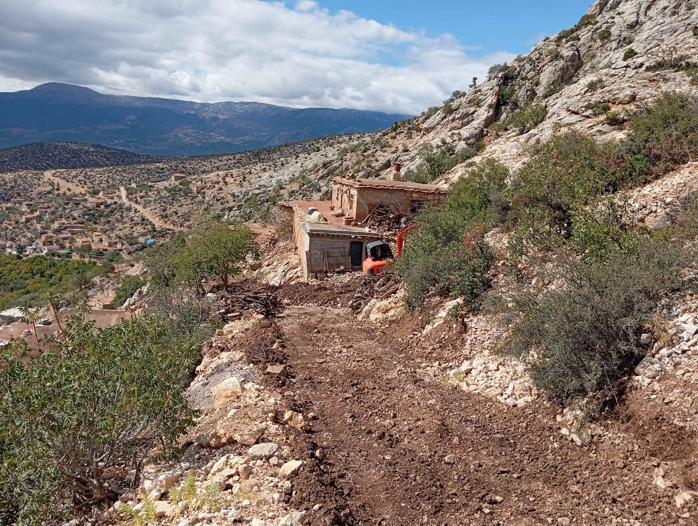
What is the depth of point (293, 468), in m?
5.26
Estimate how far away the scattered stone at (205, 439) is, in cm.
620.7
